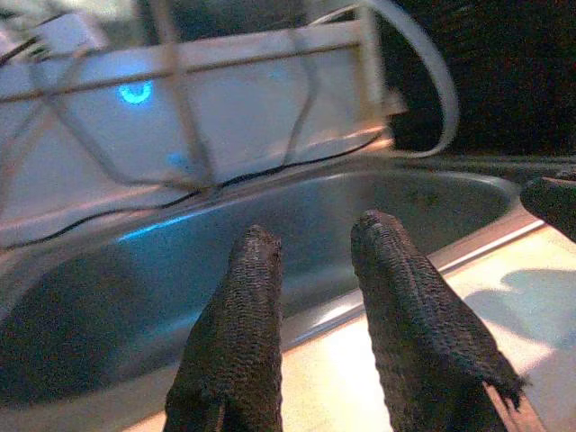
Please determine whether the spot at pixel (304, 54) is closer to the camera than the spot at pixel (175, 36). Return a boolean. False
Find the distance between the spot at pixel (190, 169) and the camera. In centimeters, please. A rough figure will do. Approx. 56 cm
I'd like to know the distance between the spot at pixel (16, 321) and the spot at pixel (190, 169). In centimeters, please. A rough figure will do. Approx. 31 cm
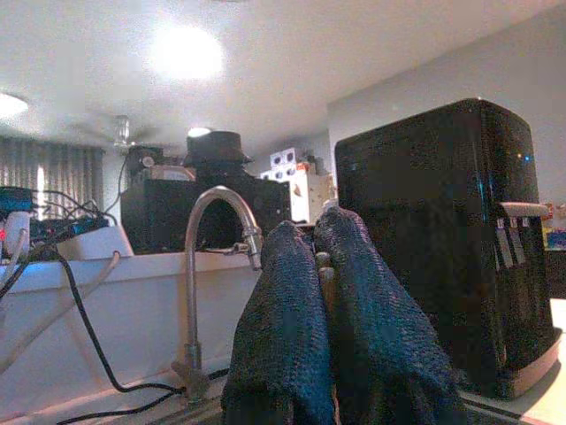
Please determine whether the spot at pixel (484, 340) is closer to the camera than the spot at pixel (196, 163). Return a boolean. True
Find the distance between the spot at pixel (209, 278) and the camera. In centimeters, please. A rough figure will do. Approx. 65 cm
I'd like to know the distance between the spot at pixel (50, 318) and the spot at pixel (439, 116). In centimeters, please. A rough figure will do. Approx. 64 cm
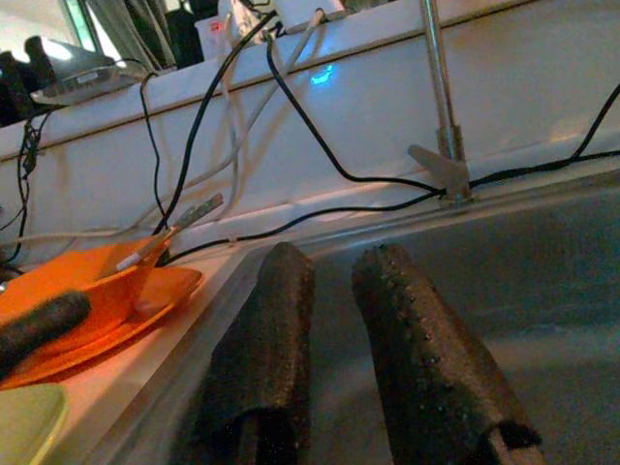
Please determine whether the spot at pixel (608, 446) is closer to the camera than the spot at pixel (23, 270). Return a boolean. True
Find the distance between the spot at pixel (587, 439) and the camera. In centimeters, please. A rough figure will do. Approx. 33 cm
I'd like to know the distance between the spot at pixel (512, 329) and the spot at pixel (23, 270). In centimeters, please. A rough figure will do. Approx. 66 cm
